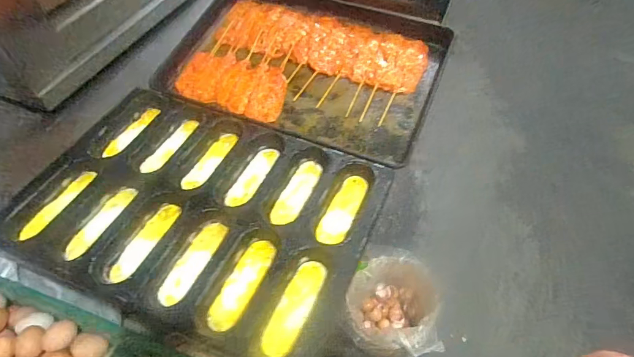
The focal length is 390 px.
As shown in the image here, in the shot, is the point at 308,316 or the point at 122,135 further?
the point at 122,135

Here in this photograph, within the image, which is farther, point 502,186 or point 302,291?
point 502,186

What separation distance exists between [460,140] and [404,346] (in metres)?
1.008

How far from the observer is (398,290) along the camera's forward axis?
1241 mm

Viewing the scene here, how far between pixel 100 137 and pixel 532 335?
1371 mm

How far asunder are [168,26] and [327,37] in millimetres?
554

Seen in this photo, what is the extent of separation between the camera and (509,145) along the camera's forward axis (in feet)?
5.607

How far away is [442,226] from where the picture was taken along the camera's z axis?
151.1 cm

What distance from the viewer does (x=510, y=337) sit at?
1236 millimetres

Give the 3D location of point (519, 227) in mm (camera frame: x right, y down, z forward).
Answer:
(845, 204, 1562)

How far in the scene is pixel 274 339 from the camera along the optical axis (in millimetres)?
575

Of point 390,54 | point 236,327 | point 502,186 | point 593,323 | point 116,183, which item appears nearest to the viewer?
point 236,327

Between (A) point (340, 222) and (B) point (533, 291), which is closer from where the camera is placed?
(A) point (340, 222)

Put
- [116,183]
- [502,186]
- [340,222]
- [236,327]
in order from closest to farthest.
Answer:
1. [236,327]
2. [340,222]
3. [116,183]
4. [502,186]

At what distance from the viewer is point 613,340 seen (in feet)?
3.977

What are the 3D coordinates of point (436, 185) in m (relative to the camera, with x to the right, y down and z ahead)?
(0.526, 0.032, 1.663)

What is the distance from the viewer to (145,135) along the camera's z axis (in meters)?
0.847

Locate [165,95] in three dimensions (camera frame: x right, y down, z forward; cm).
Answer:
(-34.2, -18.6, 91.3)

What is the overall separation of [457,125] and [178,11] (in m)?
1.176

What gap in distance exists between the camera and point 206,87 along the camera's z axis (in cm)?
93.9

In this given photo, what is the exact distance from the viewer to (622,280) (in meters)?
1.368

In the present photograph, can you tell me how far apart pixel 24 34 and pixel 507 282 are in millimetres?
1579

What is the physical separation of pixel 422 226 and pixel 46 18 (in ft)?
4.338
